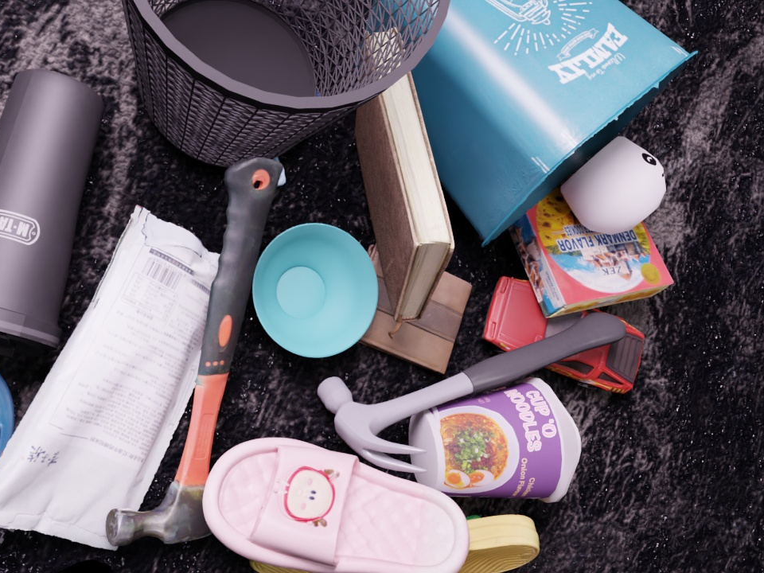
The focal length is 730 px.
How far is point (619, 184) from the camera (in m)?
0.696
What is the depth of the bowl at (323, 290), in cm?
68.1
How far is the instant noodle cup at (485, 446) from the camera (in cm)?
70.1
